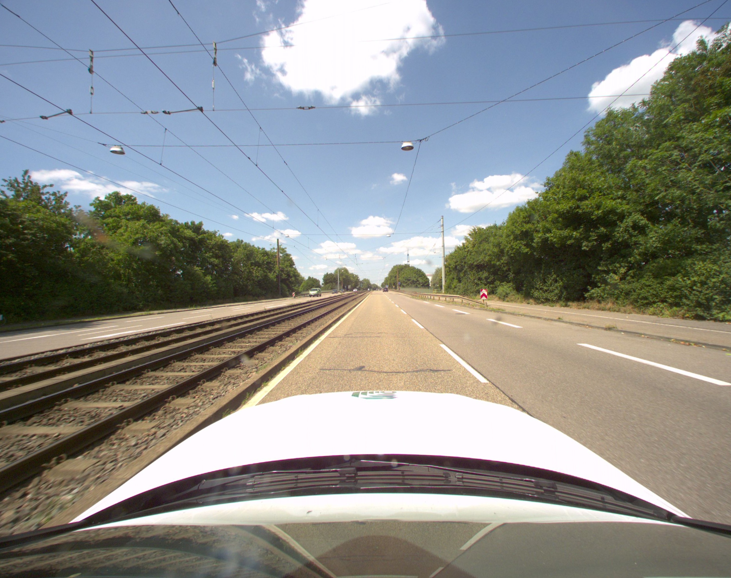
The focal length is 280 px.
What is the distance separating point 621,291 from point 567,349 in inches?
391

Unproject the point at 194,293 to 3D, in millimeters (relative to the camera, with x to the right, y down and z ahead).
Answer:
(-20135, 468, 32889)

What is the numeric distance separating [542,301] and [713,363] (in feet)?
47.1

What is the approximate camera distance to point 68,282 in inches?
871

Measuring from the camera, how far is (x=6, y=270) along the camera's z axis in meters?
18.8

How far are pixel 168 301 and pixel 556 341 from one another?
35.2 metres

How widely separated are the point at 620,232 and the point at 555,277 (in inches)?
197

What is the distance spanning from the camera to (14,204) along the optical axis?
20721 mm

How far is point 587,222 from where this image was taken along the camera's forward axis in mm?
14461

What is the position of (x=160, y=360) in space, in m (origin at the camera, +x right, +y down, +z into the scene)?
(-4.19, 1.44, 5.71)

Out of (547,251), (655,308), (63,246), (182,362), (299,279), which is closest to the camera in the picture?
(182,362)

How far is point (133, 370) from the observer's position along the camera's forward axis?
512 cm

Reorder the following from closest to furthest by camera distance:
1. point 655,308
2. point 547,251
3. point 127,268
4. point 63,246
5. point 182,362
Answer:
point 182,362 < point 655,308 < point 547,251 < point 63,246 < point 127,268

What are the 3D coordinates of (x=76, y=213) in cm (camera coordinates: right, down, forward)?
(-2635, -677, 2552)

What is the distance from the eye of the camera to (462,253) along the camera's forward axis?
3123cm

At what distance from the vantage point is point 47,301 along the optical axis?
20549 millimetres

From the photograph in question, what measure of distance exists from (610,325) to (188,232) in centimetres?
4146

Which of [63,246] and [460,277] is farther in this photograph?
[460,277]

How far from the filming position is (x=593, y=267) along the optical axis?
585 inches

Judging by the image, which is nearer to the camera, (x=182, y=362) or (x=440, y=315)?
(x=182, y=362)

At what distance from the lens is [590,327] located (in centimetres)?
1012

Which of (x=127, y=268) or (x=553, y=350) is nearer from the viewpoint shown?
(x=553, y=350)

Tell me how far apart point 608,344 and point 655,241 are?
8.98m
